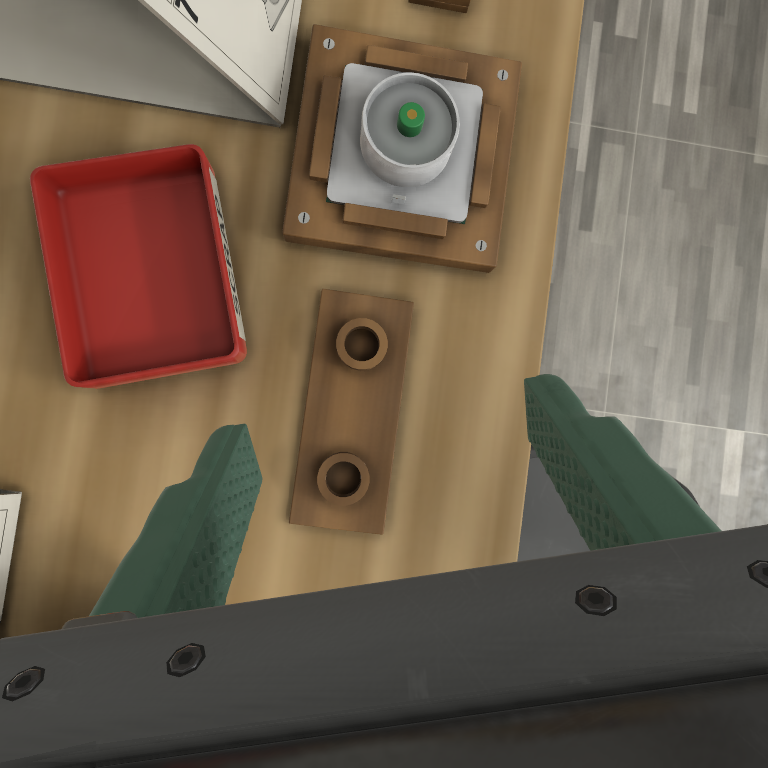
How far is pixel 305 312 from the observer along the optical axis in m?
0.357

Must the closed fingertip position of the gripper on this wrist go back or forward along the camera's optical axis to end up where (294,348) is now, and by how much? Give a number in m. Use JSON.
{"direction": "forward", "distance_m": 0.193}

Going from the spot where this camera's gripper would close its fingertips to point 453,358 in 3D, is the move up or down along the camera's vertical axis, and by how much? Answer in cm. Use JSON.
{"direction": "up", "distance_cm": 3.0}

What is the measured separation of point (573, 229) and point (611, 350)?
26.6cm

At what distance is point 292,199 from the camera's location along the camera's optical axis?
34.3cm

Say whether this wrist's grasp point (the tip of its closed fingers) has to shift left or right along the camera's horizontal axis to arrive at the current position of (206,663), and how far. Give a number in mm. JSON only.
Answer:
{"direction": "left", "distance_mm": 23}

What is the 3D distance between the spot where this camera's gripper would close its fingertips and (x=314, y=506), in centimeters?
20.0

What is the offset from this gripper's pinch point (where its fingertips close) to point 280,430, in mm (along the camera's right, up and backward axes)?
(-67, -16, -190)

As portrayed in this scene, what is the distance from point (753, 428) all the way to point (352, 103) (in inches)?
46.78

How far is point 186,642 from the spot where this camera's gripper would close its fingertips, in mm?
98

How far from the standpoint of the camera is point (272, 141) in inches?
14.19

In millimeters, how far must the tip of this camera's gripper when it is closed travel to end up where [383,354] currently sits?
184

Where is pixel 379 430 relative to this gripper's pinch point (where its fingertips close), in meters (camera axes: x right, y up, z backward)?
(-0.004, -0.016, -0.190)

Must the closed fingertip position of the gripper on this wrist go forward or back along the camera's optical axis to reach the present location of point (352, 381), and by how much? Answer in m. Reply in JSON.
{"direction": "forward", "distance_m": 0.190}

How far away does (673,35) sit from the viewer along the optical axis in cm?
120.2

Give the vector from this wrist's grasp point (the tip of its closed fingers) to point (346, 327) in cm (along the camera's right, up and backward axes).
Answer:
(-2.5, 4.8, -18.0)

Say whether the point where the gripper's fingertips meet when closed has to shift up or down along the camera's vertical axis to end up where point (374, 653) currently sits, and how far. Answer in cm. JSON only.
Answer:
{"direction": "down", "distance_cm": 1.8}

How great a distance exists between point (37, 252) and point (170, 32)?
0.538 feet

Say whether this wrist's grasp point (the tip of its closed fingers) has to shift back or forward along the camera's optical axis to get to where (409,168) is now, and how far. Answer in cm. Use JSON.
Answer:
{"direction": "forward", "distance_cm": 15.5}

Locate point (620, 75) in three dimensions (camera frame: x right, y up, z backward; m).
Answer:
(0.506, 0.660, -1.189)
